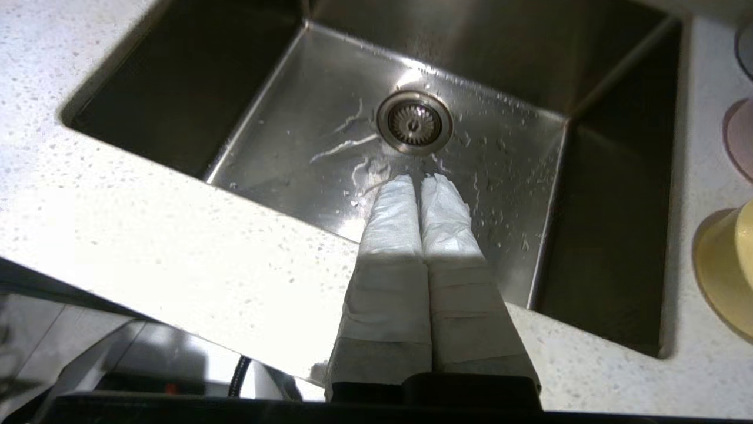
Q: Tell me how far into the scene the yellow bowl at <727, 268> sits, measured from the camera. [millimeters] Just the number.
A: 269
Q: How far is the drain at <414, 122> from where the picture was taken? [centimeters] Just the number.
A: 59.6
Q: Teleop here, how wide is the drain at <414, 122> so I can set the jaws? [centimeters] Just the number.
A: 11.9
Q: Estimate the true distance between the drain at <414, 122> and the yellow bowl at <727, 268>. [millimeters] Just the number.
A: 422
